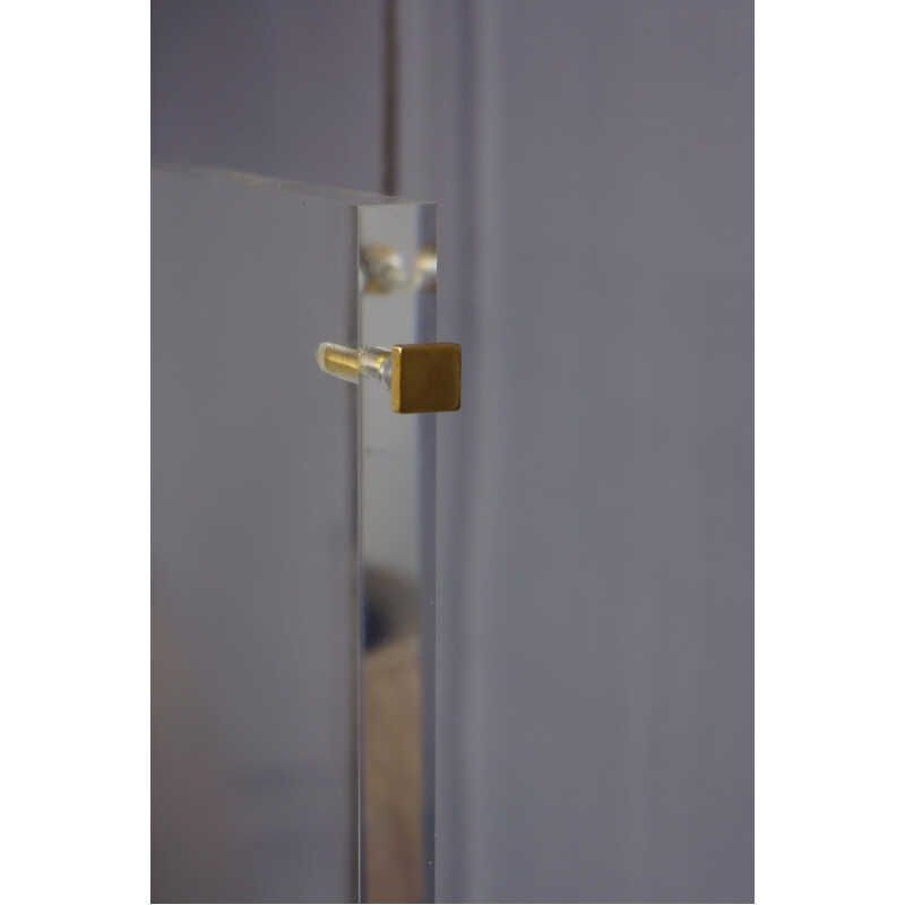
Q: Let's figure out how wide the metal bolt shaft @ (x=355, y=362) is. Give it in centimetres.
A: 0.6cm
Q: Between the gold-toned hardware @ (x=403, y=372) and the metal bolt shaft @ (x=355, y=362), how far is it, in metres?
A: 0.022m
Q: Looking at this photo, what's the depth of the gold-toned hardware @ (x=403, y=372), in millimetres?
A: 294mm
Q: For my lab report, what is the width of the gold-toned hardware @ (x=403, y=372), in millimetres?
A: 11mm
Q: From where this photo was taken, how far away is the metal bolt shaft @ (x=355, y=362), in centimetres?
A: 31.4cm
